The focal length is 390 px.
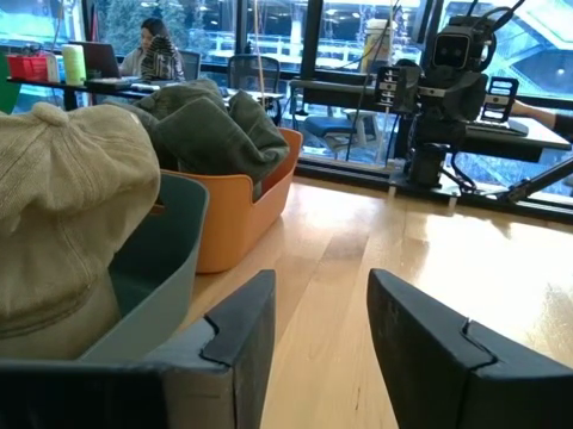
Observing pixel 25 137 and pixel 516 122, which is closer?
pixel 25 137

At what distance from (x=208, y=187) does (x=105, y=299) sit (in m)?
0.137

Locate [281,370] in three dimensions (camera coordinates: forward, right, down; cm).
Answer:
(30.0, -0.4, 12.2)

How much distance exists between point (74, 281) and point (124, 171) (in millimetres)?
71

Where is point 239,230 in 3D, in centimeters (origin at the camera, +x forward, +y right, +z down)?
(41.3, -5.1, 1.7)

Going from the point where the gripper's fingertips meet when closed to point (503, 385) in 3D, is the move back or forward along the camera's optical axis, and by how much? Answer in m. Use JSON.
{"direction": "back", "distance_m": 0.059}

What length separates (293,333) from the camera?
0.343 m

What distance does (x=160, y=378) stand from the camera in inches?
1.42

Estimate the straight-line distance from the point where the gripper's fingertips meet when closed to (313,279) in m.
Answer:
0.327

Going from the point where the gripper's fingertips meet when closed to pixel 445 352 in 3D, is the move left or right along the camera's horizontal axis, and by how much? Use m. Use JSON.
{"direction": "right", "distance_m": 0.018}

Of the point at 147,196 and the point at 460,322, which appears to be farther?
the point at 147,196

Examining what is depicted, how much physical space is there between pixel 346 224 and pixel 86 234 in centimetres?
41.9

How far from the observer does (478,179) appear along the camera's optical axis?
775 millimetres

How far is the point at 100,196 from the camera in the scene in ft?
0.701

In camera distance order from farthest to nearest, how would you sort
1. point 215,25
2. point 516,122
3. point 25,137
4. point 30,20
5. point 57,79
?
point 30,20, point 215,25, point 57,79, point 516,122, point 25,137

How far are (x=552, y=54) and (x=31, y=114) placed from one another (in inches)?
128.03

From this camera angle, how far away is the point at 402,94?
54.4 cm

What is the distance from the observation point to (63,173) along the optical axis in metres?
0.195

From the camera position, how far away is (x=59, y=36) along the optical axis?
358.3cm

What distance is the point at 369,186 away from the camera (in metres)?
0.758

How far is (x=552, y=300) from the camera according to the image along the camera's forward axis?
439 millimetres

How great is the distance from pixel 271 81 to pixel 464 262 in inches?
110.47

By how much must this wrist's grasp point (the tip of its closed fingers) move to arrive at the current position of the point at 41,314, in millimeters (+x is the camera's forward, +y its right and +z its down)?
(98, -143, 35)

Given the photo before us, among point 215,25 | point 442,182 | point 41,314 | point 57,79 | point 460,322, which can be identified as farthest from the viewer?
point 215,25

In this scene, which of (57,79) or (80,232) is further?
(57,79)

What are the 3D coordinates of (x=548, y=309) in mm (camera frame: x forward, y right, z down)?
(423, 285, 104)

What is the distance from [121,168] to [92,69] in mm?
2713
